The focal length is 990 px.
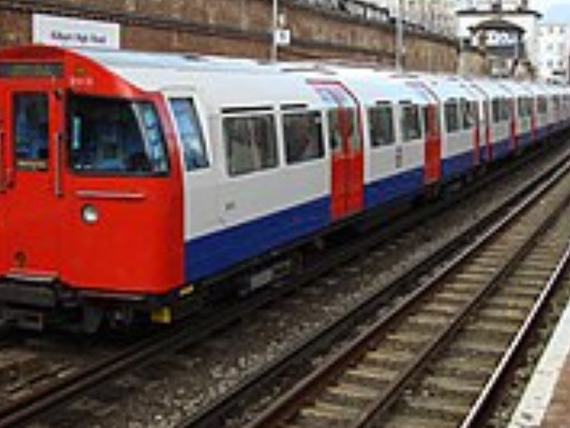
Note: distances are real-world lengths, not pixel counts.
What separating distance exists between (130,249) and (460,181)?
15.1 meters

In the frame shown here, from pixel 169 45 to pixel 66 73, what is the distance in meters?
15.4

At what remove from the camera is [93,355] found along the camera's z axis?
9321 mm

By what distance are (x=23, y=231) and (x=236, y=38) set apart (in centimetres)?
2050

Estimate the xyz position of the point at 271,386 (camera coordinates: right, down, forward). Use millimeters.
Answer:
(-121, 1501, 8699)

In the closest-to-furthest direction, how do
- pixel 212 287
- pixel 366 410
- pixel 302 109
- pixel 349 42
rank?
pixel 366 410, pixel 212 287, pixel 302 109, pixel 349 42

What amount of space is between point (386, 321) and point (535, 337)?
151 cm

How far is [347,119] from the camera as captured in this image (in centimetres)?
1388

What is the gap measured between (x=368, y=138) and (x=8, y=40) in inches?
265

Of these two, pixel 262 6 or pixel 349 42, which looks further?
pixel 349 42

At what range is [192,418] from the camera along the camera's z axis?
7510 mm

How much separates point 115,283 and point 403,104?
951 cm

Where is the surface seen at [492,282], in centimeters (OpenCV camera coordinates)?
(263, 87, 1274)

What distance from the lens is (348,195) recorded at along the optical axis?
13899mm

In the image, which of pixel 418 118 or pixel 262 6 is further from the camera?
pixel 262 6

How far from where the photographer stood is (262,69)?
11.9m

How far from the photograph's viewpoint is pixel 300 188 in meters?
11.9

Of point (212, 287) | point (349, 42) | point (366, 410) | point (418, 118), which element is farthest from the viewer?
point (349, 42)

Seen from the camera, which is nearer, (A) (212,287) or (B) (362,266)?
(A) (212,287)

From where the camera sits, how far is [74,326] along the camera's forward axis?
368 inches

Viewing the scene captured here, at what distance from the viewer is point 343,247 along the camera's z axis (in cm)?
1502

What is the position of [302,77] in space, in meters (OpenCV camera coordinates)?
(0.23, -1.78, 12.91)

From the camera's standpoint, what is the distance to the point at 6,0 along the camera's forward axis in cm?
1684
